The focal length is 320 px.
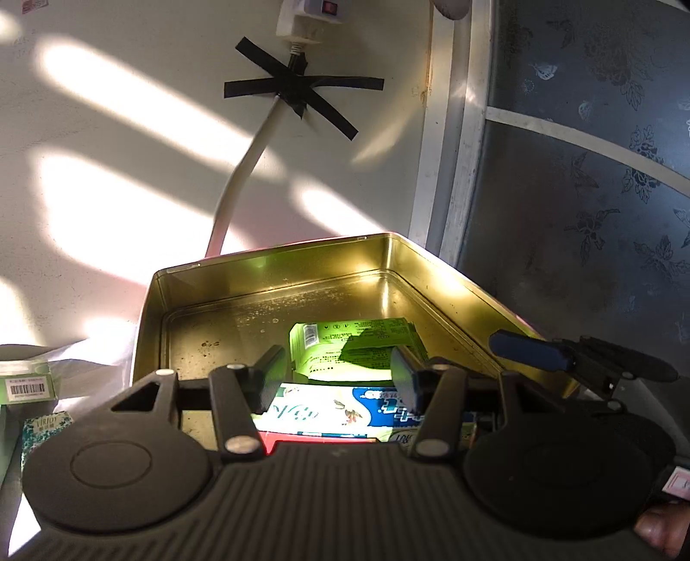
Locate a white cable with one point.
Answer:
[241, 172]

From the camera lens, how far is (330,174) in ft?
1.416

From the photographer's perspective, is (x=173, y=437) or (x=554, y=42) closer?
(x=173, y=437)

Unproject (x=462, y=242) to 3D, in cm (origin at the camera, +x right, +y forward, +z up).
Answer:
(23.4, 56.7, 6.7)

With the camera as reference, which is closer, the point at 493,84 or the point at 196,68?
the point at 196,68

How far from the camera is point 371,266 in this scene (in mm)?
437

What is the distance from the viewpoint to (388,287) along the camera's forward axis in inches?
16.72

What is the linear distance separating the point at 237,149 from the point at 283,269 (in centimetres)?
15.4

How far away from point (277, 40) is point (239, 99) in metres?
0.086

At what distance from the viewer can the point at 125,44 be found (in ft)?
0.657

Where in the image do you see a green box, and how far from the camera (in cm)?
[345,345], 28.5 cm

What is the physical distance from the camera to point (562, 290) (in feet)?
1.407

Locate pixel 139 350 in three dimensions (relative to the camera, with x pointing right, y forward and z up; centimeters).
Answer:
(-15.1, 20.8, -5.5)

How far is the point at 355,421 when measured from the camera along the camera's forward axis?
0.206m

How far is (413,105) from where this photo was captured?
46.3 cm

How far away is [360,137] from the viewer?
43.2 cm

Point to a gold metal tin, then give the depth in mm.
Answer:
(276, 275), 389 mm

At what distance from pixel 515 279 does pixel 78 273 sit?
640 millimetres

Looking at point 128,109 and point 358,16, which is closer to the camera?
point 128,109

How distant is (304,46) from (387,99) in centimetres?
16.2

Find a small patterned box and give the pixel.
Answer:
(45, 425)

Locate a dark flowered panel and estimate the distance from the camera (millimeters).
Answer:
[582, 172], 348 millimeters
